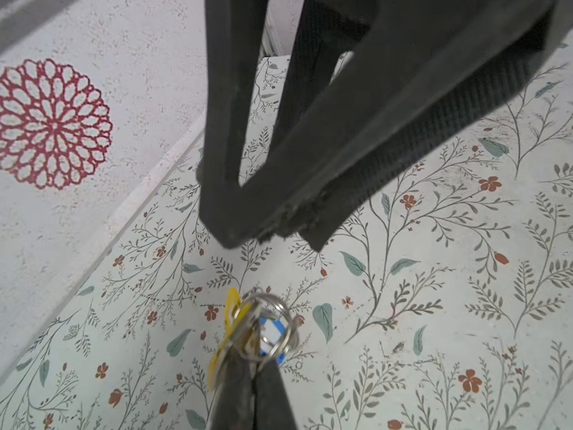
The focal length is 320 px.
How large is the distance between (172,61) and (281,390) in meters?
0.60

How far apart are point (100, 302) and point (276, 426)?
0.43 m

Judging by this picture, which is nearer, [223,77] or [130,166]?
[223,77]

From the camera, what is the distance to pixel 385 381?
0.892 feet

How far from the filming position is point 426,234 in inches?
13.08

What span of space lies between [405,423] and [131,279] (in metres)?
0.35

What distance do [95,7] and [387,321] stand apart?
545 millimetres

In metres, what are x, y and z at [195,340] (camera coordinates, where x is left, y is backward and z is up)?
(0.099, -0.342, -0.125)

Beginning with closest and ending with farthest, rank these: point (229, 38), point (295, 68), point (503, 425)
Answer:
point (229, 38), point (295, 68), point (503, 425)

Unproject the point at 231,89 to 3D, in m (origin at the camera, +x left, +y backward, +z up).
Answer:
(0.014, -0.075, 0.029)

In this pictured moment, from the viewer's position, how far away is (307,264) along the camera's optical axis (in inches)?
13.91

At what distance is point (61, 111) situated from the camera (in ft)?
1.38

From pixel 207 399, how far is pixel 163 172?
1.282 ft

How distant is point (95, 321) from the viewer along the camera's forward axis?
0.40m

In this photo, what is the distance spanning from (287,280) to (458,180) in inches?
8.11

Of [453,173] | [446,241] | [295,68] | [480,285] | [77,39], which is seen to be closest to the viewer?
[295,68]

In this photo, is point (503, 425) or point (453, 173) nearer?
point (503, 425)

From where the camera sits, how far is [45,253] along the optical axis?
1.455ft

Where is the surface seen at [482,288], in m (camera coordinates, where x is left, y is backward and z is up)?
(-0.161, -0.291, -0.055)

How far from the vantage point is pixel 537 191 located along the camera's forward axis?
0.33m

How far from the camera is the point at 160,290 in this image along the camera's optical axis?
0.40 m

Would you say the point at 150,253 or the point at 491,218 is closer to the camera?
the point at 491,218

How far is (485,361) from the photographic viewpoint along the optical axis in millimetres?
262
